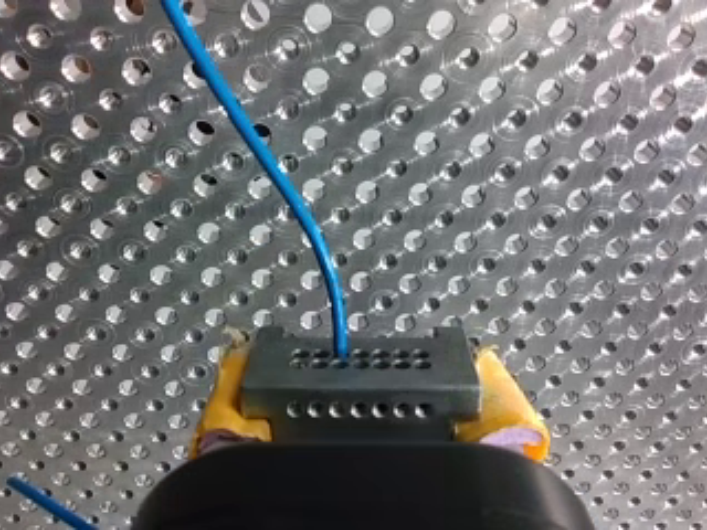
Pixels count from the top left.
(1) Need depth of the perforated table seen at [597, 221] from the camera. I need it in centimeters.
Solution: 30.4 cm.
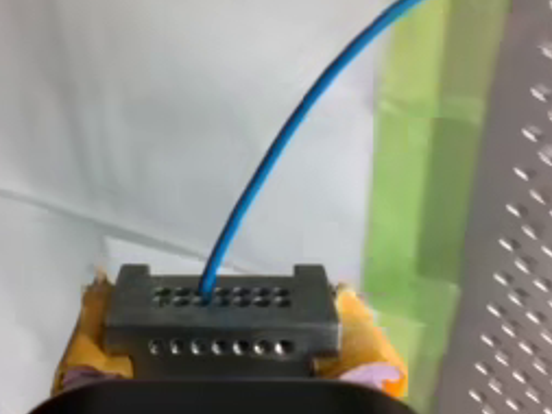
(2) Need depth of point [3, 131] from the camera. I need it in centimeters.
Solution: 44.9 cm.
